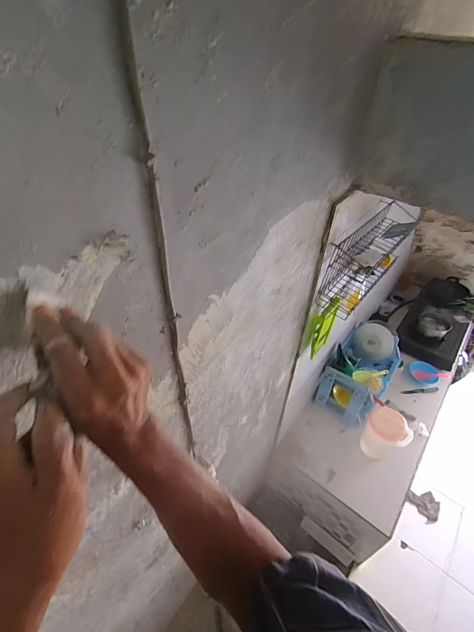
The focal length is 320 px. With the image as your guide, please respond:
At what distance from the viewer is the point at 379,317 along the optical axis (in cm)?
207.8

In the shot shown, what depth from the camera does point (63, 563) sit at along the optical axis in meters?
0.21

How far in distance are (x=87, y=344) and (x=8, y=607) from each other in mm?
175

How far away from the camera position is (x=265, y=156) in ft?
1.50

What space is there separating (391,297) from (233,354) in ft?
7.03

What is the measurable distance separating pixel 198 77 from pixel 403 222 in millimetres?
916

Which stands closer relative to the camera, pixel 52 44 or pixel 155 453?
pixel 52 44

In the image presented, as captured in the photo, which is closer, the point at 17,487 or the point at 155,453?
the point at 17,487

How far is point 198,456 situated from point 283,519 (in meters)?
1.34

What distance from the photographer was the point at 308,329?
1021 mm

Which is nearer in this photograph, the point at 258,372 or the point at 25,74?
the point at 25,74

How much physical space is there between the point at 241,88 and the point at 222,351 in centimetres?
44.2

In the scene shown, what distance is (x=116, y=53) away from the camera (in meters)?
0.25

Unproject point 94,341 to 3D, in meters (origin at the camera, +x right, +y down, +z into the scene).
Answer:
(-0.121, 0.022, 0.267)

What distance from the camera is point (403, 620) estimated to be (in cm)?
159.0

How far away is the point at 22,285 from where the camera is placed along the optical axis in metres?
0.27

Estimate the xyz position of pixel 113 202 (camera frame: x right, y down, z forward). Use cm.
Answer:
(-11.8, -10.9, 30.4)

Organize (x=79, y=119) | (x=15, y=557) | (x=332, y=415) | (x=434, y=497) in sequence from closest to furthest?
1. (x=15, y=557)
2. (x=79, y=119)
3. (x=332, y=415)
4. (x=434, y=497)

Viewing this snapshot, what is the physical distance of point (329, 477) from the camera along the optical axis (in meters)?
1.58

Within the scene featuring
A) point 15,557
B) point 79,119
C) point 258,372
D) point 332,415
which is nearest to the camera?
point 15,557

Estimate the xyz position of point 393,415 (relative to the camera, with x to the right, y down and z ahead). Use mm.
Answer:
(727, 461, 1470)

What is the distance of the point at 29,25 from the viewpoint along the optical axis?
0.20 metres

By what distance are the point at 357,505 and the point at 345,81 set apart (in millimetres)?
1677
